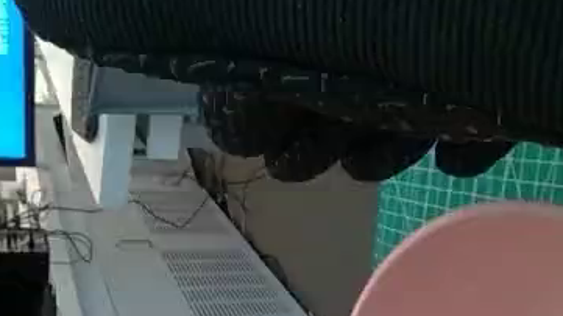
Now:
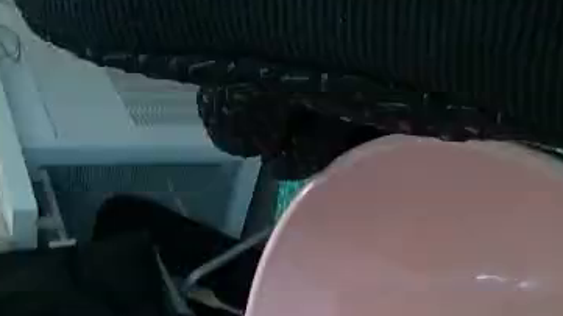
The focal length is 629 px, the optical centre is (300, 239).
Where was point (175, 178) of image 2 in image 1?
out of view
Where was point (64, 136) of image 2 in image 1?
out of view
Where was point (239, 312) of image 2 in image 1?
out of view
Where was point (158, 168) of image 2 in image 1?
out of view
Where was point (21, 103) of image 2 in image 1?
[91, 302]
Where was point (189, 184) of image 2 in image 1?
out of view
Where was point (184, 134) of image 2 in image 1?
out of view
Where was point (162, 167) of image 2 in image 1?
out of view
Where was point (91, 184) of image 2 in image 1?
out of view
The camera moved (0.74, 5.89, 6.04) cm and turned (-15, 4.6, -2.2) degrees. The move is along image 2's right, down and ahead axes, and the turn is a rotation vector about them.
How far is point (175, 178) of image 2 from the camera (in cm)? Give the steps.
Same point in image 1: out of view, so can't triangulate
Estimated depth: about 187.9 cm
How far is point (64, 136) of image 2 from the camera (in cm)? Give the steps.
Same point in image 1: out of view, so can't triangulate
Estimated depth: about 167.1 cm
